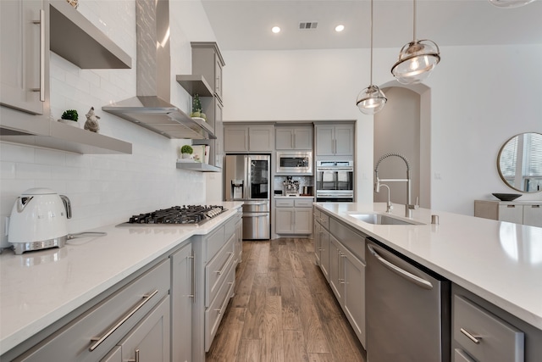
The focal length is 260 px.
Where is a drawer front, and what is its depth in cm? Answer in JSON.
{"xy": [218, 308], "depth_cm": 156.1}
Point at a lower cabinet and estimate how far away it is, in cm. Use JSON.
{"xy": [345, 273], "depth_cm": 165.2}
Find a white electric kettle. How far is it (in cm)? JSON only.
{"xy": [39, 220], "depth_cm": 91.7}
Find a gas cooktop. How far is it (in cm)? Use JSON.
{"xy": [176, 216], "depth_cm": 145.8}
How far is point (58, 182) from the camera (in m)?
1.114
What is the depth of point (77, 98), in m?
1.205
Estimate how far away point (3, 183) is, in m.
0.944
